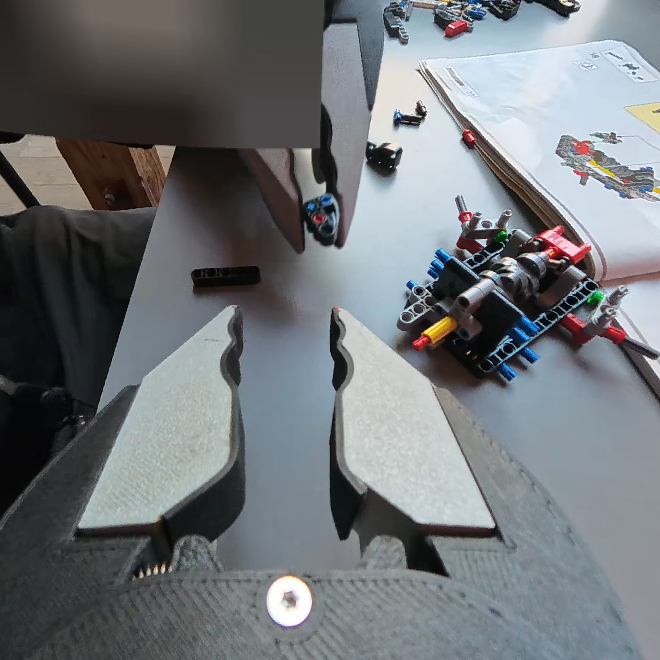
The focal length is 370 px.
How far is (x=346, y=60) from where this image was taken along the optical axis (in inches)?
7.23

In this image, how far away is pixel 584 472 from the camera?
0.566 feet

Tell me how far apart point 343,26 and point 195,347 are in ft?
0.567

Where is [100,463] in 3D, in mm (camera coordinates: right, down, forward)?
(-46, 26, 67)

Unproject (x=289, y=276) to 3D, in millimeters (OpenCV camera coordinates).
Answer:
(-26, -31, 219)

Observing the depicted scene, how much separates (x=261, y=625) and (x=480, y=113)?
35.8 cm

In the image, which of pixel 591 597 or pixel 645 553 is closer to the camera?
pixel 591 597

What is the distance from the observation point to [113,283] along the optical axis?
353 millimetres

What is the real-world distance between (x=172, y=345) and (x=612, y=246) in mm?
245

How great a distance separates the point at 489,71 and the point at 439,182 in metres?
0.162

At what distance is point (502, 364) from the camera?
0.191m

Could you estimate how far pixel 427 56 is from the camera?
372 millimetres

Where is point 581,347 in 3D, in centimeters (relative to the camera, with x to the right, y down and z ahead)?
(12.8, 1.0, 20.8)

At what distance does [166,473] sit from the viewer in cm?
6.7

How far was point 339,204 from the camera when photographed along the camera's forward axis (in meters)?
0.186

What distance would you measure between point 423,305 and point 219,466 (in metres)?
0.148

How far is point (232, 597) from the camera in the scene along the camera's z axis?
47mm

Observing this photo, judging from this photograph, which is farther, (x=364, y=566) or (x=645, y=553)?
(x=645, y=553)

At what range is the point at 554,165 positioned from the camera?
0.272 m
